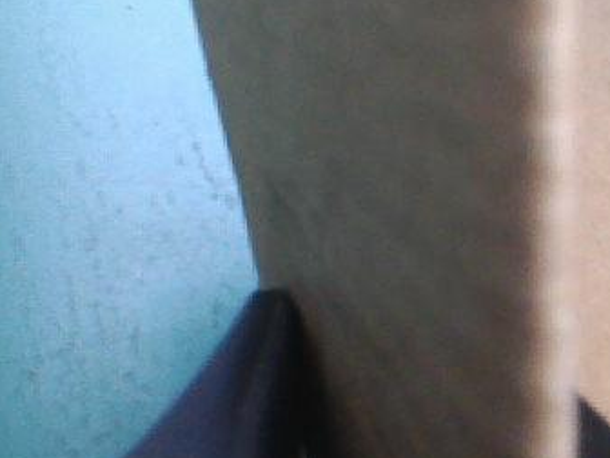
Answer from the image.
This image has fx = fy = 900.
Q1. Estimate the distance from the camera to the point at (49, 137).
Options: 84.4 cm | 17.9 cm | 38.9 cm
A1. 38.9 cm

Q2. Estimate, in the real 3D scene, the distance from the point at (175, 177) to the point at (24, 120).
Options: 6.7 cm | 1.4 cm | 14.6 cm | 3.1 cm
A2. 6.7 cm

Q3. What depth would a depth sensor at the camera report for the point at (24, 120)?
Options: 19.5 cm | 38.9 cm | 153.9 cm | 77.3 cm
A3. 38.9 cm

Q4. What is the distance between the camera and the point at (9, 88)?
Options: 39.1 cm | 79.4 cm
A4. 39.1 cm

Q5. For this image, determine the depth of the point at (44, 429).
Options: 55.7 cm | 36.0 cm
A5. 36.0 cm

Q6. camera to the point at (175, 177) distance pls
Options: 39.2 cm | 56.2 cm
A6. 39.2 cm

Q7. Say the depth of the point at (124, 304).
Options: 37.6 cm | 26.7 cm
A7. 37.6 cm

